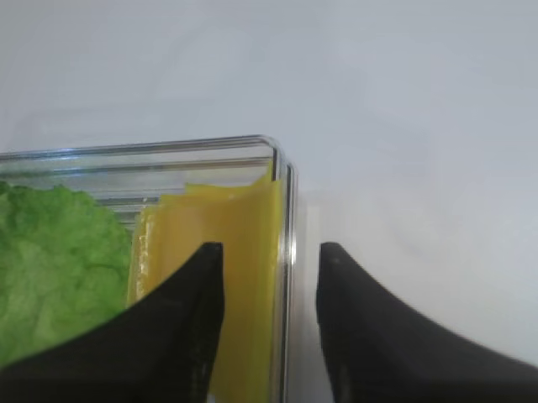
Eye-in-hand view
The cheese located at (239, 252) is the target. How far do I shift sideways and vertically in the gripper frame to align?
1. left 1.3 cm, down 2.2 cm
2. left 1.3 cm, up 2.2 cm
1. left 1.3 cm, down 2.2 cm

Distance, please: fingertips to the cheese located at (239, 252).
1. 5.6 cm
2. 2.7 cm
1. 5.6 cm

